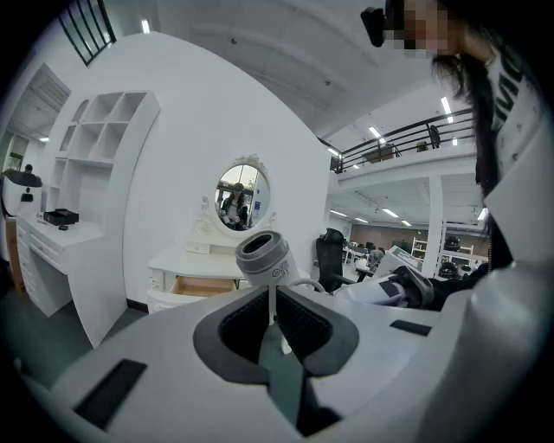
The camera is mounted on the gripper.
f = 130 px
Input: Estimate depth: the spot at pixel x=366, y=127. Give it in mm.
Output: 4155
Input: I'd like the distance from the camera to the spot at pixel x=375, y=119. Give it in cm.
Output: 368.9
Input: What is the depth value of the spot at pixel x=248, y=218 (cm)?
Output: 106.3
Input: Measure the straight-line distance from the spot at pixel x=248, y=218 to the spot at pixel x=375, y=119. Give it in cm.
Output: 647.5
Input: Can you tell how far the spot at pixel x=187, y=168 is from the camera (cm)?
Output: 84.8
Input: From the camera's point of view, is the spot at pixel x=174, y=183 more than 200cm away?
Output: No.
